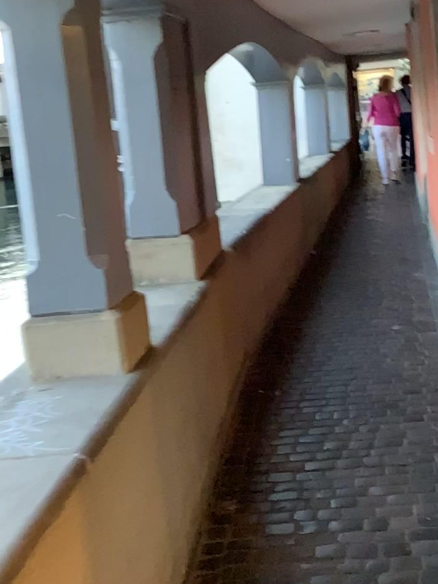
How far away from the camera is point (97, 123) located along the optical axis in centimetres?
266

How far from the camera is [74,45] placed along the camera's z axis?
8.48 ft

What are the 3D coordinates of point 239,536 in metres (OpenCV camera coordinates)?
(0.07, 0.79, 3.19)

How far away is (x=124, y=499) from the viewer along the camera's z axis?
7.70ft

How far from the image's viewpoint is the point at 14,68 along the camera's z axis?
8.66ft

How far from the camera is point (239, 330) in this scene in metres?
4.62

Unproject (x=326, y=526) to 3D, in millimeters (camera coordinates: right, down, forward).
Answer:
(350, 763, 3176)

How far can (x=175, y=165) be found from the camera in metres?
4.06

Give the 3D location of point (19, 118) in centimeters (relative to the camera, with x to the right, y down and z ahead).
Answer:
(-53, -46, 266)

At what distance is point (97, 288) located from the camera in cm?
272

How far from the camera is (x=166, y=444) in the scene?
9.43 ft

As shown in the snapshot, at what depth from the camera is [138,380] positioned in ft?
8.92
